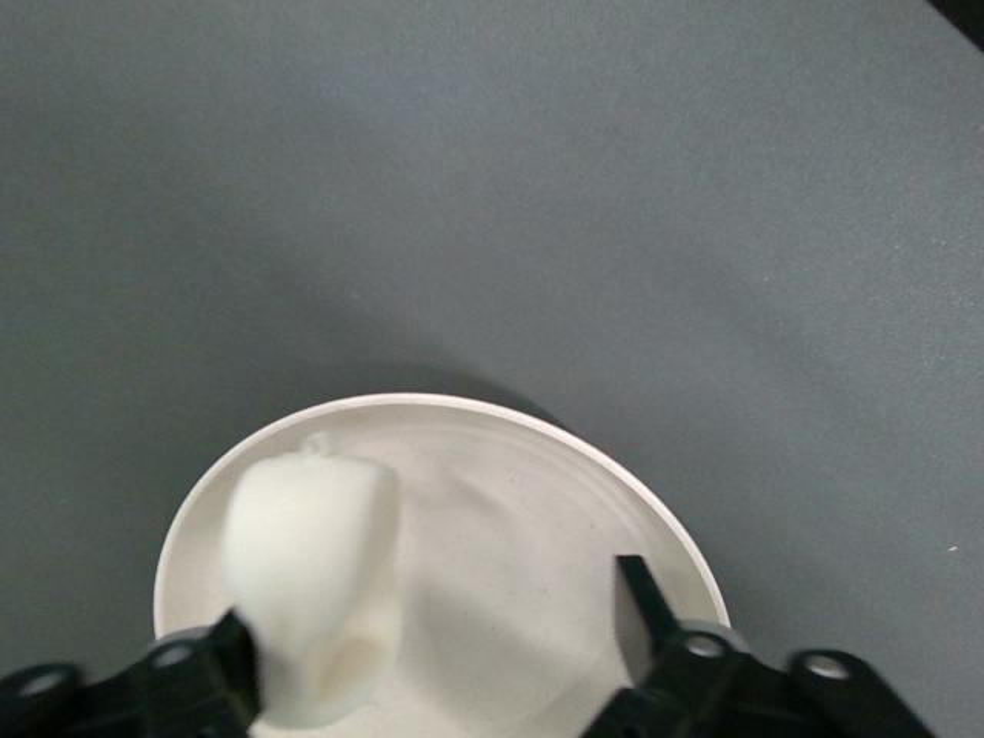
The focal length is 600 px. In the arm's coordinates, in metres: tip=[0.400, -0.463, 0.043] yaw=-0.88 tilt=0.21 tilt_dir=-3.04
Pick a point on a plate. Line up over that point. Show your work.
Plate: pixel (520, 515)
Going straight down, the gripper lands at: (482, 518)
Offset right in the image ≈ 0.013 m
Offset up in the image ≈ 0.002 m
Image right, in the arm's axes = (cos(yaw), sin(yaw)) = (cos(-0.88), sin(-0.88)) = (0.637, -0.771)
Image up, in the arm's axes = (-sin(yaw), cos(yaw)) = (0.771, 0.637)
Move = offset right · image right + offset up · image up = 0.013 · (0.637, -0.771) + 0.002 · (0.771, 0.637) = (0.010, -0.009) m
New position = tip + move = (0.400, -0.463) + (0.010, -0.009) = (0.410, -0.472) m
Length of the move = √(0.010² + (-0.009)²) = 0.013 m
Lined up before moving (within 0.02 m)? 0.013 < 0.02, so yes
